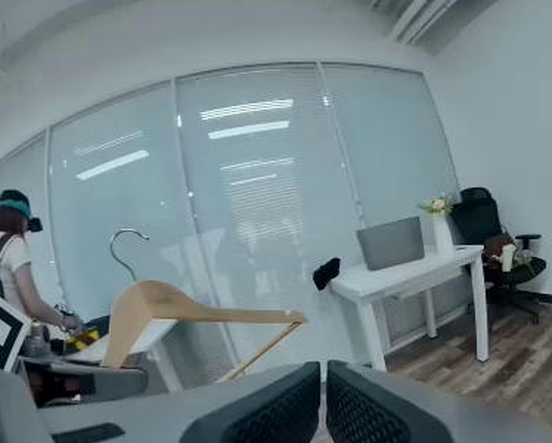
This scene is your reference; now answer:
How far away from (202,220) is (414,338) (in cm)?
176.5

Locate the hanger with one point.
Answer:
[180,307]

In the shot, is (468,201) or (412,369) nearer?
(412,369)

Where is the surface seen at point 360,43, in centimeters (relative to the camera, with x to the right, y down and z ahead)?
(68.1, -165.2, 166.8)

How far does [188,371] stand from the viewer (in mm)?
1249

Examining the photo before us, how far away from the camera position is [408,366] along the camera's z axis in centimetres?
110.6

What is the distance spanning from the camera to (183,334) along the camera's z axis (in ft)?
4.20

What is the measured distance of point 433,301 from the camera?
1.45 metres

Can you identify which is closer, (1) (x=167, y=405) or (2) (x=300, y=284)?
(1) (x=167, y=405)

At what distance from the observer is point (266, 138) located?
4.869 feet

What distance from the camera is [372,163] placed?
1.52 metres

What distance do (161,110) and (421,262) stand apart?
1877 millimetres

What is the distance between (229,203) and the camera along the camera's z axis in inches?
55.55

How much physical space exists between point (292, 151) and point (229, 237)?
2.282 feet

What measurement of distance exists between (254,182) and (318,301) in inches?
34.42

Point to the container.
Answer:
(388,245)

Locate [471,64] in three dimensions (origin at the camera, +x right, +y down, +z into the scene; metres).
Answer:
(1.654, -1.517, 1.325)

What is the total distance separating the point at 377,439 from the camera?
2.05 inches
